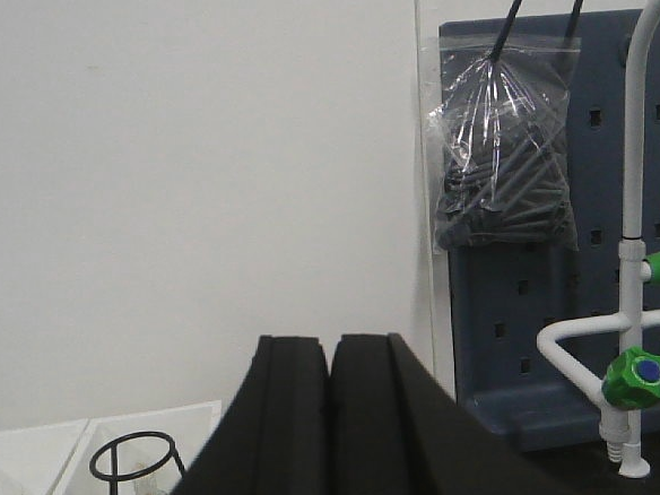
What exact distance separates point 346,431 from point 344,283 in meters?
0.67

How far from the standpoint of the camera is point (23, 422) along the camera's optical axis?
742 millimetres

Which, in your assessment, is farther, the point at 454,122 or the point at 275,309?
the point at 275,309

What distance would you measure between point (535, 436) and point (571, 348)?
0.15 m

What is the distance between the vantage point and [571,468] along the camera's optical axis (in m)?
0.69

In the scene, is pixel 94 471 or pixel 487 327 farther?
pixel 487 327

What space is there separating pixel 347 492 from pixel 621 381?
0.43m

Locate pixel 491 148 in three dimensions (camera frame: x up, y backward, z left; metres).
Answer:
(0.120, -0.669, -0.194)

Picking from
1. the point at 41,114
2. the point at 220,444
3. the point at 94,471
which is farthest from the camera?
the point at 41,114

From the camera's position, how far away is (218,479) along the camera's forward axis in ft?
0.24

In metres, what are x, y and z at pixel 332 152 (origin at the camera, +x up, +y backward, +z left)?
(0.125, -0.722, -0.004)

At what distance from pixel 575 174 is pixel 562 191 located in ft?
0.27

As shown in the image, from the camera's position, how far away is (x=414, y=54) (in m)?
0.71

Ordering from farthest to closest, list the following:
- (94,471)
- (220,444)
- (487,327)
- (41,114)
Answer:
(487,327), (41,114), (94,471), (220,444)

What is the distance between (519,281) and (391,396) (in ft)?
2.30

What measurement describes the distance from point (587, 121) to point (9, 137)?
72.4cm

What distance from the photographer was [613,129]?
728 mm

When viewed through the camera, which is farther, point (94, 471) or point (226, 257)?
point (226, 257)

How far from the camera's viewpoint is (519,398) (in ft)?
2.51

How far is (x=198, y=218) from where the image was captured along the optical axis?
2.354 feet

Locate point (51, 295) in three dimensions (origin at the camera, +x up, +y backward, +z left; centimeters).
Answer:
(-6.1, -71.5, 35.5)

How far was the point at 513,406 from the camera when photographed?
74.9 centimetres

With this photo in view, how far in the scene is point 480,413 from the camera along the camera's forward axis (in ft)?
2.44
